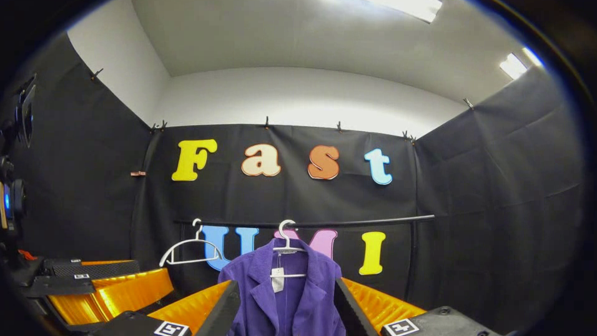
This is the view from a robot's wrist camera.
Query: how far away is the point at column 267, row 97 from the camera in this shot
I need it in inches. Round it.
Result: 76 in.
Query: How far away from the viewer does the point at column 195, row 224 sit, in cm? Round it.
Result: 65 cm.
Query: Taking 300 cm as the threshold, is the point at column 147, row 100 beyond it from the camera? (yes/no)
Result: No.
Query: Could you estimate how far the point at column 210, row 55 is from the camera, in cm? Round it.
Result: 187 cm.
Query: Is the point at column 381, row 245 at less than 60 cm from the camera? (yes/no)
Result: No.
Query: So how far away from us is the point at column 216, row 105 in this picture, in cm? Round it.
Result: 181 cm.
